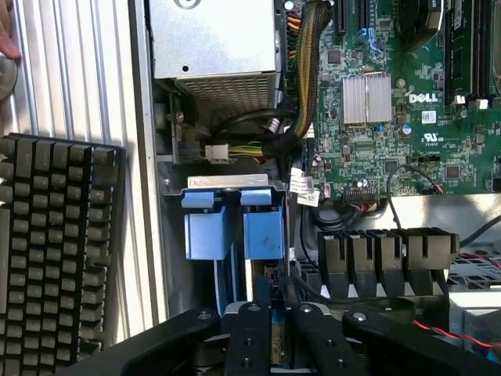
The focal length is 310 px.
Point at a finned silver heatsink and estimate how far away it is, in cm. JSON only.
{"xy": [365, 93], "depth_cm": 28.6}
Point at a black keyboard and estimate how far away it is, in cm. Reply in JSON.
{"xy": [61, 188], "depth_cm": 31.2}
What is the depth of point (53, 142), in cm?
31.0
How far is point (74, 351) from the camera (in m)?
0.324
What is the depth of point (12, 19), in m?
0.331
